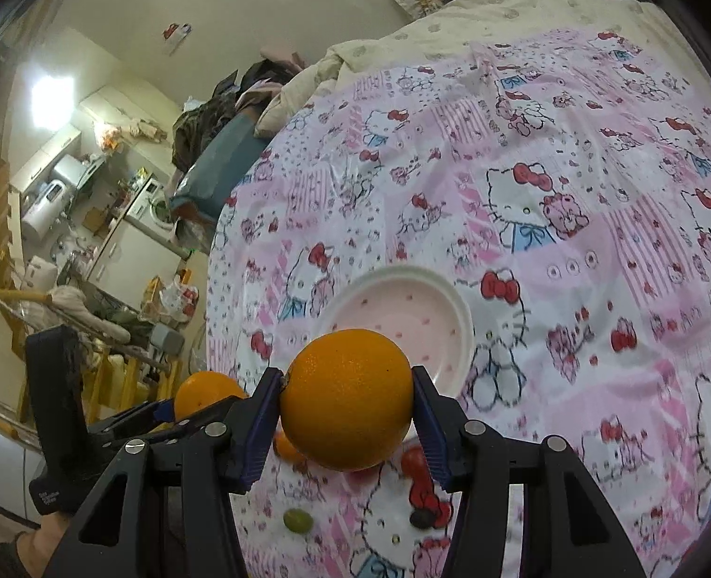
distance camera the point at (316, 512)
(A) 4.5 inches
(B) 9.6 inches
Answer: (B) 9.6 inches
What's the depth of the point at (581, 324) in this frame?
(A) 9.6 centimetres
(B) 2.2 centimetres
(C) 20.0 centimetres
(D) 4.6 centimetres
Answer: (C) 20.0 centimetres
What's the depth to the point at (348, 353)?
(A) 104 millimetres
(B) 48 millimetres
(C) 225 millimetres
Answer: (A) 104 millimetres
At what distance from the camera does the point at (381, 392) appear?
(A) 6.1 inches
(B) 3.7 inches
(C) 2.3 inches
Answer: (B) 3.7 inches
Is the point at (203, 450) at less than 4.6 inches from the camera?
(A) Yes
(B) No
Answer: (A) Yes
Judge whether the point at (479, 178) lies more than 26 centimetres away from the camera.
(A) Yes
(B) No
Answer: (A) Yes
